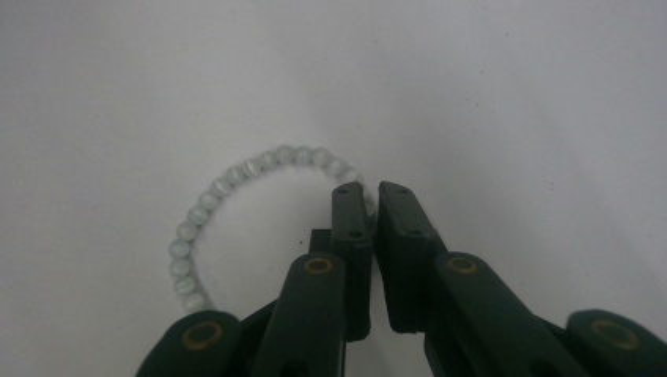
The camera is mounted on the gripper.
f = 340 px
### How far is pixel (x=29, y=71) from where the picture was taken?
roughly 11.4 cm

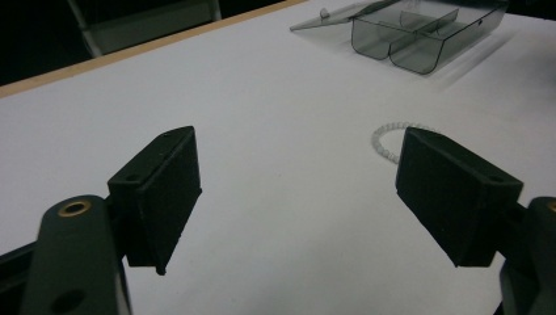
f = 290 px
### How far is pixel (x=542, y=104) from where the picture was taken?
roughly 28.7 cm

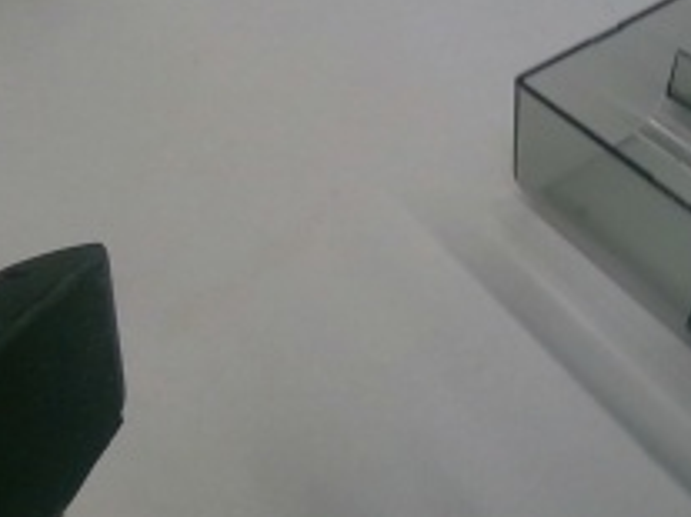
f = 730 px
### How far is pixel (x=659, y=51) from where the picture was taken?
roughly 19.0 cm

